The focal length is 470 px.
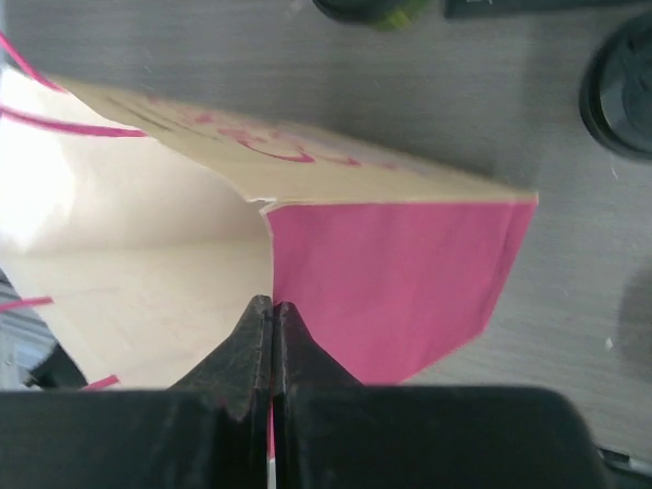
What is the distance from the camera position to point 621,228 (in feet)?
1.33

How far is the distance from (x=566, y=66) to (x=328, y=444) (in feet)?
1.46

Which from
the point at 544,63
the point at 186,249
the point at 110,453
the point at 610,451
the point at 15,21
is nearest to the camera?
the point at 110,453

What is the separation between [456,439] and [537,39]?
1.454 feet

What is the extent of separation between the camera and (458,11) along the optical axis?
401 millimetres

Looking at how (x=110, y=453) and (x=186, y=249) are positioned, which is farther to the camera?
(x=186, y=249)

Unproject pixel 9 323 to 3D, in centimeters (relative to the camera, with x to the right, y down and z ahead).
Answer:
(-50.8, 12.6, 70.4)

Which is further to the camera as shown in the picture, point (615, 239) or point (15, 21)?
point (15, 21)

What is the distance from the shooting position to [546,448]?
0.03 meters

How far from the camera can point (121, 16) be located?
53.5 cm

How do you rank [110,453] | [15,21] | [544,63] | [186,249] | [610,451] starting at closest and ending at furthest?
[110,453]
[186,249]
[544,63]
[610,451]
[15,21]

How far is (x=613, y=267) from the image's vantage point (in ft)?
1.36

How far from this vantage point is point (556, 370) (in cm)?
44.3

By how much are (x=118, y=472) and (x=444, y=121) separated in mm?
444

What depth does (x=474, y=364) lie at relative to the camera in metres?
0.47

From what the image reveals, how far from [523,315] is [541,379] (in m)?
0.06

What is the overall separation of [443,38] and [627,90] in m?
0.18

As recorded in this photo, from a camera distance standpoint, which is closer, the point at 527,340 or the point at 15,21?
the point at 527,340

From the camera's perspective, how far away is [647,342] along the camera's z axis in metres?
0.41

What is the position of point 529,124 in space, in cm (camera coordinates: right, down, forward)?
(17.1, -10.2, 41.6)

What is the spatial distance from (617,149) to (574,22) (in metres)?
0.16

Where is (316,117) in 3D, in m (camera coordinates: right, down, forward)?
(-0.010, -0.127, 0.477)

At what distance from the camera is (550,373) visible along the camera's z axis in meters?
0.45
